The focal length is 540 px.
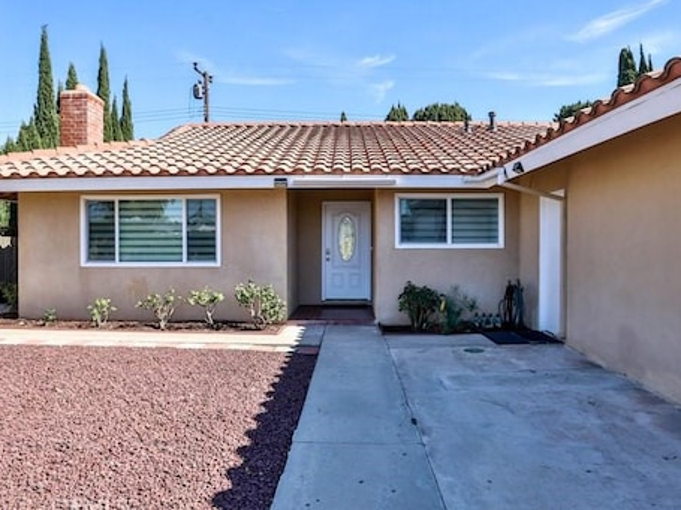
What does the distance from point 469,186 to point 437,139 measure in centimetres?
408

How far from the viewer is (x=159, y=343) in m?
8.62

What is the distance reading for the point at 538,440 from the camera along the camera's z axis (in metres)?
4.52

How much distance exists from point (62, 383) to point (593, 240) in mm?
7030

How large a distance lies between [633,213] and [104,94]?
29.0 meters

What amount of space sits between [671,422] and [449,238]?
5.75 m

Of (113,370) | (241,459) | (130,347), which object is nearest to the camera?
(241,459)

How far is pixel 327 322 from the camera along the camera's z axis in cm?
1030

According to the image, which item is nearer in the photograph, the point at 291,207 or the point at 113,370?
the point at 113,370

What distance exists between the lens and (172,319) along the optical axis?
411 inches

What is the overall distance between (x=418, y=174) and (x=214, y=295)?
4.27m

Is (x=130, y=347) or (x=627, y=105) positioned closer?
(x=627, y=105)

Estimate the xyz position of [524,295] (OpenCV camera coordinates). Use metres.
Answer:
(3.40, 0.74, 10.01)

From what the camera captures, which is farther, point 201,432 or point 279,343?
point 279,343

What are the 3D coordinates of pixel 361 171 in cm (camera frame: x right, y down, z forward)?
(37, -148, 951)

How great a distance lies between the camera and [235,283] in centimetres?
1029

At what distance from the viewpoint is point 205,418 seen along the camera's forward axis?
5090 mm

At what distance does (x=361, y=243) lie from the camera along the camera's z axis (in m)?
12.6

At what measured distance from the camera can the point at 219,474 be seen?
12.6 feet

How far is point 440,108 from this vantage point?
94.9 feet

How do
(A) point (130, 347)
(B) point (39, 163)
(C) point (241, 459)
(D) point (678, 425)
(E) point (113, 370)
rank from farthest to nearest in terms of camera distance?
(B) point (39, 163) > (A) point (130, 347) > (E) point (113, 370) > (D) point (678, 425) > (C) point (241, 459)

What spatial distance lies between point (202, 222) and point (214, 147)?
2828 mm

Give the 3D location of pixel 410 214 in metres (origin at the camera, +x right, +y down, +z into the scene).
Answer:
(1.34, -0.78, 10.33)
